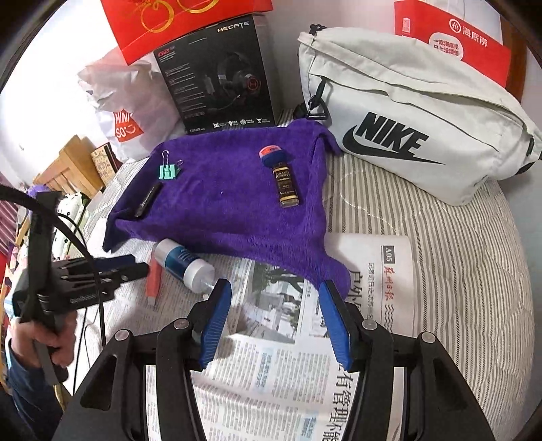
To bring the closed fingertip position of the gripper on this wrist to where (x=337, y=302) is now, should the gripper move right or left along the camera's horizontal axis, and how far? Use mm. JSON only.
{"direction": "right", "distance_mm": 29}

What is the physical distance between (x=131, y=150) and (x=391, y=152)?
52.9 cm

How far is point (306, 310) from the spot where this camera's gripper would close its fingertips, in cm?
8.1

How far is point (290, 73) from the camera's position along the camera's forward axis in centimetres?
35.1

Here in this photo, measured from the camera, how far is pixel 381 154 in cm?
24.3

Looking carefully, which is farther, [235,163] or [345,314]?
[235,163]

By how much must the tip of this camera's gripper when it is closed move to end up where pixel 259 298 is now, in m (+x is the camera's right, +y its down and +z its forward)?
(-0.018, 0.033, 0.078)

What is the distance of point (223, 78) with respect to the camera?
0.299 meters

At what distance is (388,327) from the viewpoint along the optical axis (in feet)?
0.533

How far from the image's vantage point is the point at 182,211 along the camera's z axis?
0.944 ft

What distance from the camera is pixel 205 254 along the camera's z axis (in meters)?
0.245

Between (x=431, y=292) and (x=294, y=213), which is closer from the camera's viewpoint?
(x=431, y=292)

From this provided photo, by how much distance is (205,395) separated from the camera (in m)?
0.150

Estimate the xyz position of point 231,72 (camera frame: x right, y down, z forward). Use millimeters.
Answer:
(-78, -281, 288)

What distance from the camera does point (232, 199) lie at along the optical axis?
0.282 metres

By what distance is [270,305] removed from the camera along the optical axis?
0.201m

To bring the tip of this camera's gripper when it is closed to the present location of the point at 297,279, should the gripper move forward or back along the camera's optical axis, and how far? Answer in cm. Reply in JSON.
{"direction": "forward", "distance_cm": 8.0}

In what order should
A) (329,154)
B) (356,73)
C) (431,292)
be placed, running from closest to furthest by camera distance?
(431,292) < (356,73) < (329,154)

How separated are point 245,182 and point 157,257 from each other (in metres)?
0.160

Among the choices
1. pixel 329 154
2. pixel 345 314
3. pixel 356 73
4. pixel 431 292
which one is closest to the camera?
pixel 345 314

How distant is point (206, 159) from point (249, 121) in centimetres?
12.0

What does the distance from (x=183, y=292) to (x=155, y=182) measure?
23.9 centimetres

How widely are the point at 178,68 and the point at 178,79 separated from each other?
0.081 feet

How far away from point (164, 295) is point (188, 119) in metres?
0.369

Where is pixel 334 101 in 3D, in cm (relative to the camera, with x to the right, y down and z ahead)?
(7.8, -17.3, 23.2)

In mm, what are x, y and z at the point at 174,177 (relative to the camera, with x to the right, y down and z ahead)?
(-183, -95, 336)
